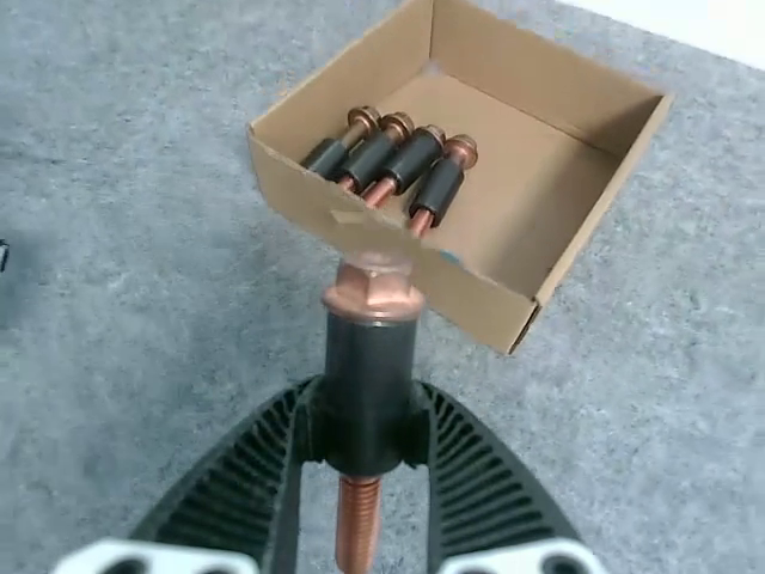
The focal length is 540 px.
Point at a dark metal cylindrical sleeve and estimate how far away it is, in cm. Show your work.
Location: (439, 185)
Opposite edges: (421, 183), (452, 199)
Apparent span = sqrt((452 - 421)**2 + (199 - 183)**2) = 35 px
Actual span ~ 1.8 cm
Depth = focal length * actual span / apparent span = 540 * 1.8 / 35 = 27.8 cm
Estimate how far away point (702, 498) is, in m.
0.23
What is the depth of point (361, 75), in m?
0.30
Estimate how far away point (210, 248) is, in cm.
26.9
